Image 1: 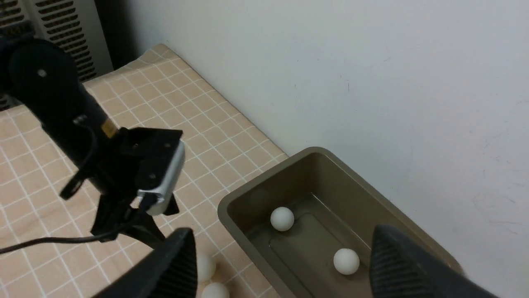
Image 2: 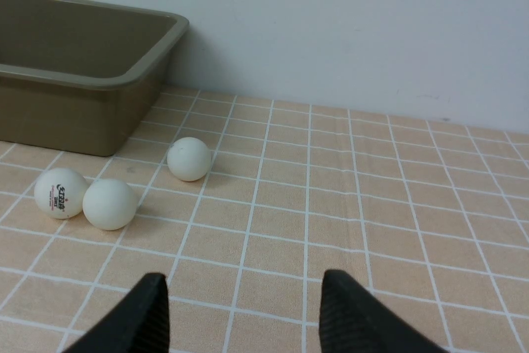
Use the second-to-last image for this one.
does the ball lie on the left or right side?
Right
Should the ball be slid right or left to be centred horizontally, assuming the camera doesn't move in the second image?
Right
